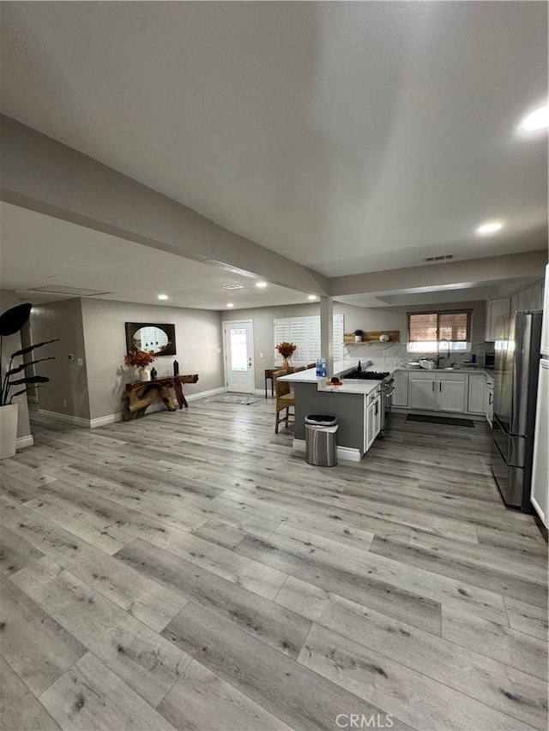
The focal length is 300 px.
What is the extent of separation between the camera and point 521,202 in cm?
209

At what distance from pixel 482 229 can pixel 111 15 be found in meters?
2.81

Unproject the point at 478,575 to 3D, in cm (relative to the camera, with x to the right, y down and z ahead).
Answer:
(135, 140, 202)

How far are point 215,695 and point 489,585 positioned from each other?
5.67 ft

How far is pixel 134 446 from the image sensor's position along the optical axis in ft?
15.2

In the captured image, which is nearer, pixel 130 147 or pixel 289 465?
pixel 130 147

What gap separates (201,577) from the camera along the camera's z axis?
204 cm

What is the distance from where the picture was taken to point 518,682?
1396 mm

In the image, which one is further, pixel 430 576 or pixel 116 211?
pixel 430 576

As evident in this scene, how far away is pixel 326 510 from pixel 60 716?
2.05 m

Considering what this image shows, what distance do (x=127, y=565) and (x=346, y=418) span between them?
2.75m

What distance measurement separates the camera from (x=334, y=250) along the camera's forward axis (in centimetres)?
311

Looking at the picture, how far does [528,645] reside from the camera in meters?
1.56

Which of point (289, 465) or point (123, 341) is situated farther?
point (123, 341)

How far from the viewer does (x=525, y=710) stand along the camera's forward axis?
51.1 inches

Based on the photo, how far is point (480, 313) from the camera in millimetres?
5750

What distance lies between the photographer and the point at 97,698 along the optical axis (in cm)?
137

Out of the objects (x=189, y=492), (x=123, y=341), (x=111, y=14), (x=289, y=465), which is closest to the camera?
(x=111, y=14)

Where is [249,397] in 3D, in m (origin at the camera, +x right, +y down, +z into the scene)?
(-0.68, 0.86, 8.20)

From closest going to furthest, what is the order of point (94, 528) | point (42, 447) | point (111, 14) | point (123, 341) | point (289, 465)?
point (111, 14), point (94, 528), point (289, 465), point (42, 447), point (123, 341)

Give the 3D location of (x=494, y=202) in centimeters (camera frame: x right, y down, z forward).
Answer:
(151, -112, 208)

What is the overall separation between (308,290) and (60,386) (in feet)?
17.9

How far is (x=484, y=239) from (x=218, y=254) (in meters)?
2.46
